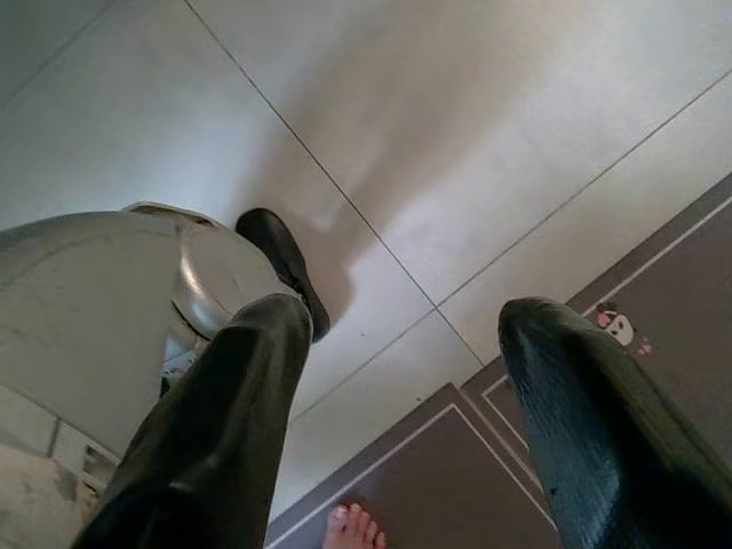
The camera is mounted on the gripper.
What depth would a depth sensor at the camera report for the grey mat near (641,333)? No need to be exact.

approx. 647 millimeters

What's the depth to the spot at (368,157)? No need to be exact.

approx. 605 millimeters

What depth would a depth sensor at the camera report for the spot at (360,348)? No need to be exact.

approx. 658 millimeters

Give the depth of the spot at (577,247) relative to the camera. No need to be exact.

approx. 628 millimeters

